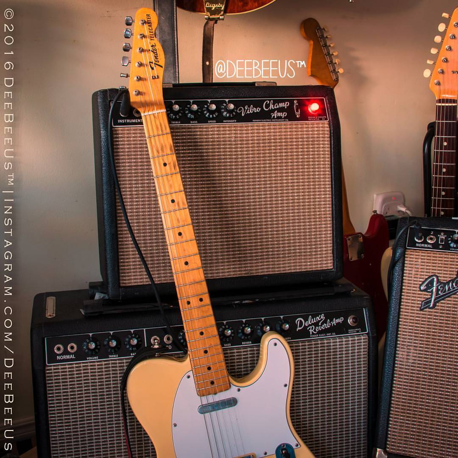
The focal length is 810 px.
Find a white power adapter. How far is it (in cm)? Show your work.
Pixel: (390, 204)
Edges: (373, 201), (408, 208)
Size in the image = sqrt((408 - 373)^2 + (208 - 201)^2) = 36 px
Real size ≈ 8.5 cm
Distance = focal length * real size / size in the image = 810 * 8.5 / 36 = 191.2 cm
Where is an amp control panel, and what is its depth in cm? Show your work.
Pixel: (226, 336)
Edges: (47, 350), (366, 320)
Size in the image = sqrt((366 - 47)^2 + (350 - 320)^2) = 320 px
Real size ≈ 54.4 cm
Distance = focal length * real size / size in the image = 810 * 54.4 / 320 = 137.7 cm
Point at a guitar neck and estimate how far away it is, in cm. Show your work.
Pixel: (185, 258)
Edges: (153, 109), (213, 393)
Size in the image = sqrt((213 - 153)^2 + (393 - 109)^2) = 290 px
Real size ≈ 47.5 cm
Distance = focal length * real size / size in the image = 810 * 47.5 / 290 = 132.7 cm
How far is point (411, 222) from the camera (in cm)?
140.9
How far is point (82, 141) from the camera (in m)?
1.671
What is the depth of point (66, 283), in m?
1.706
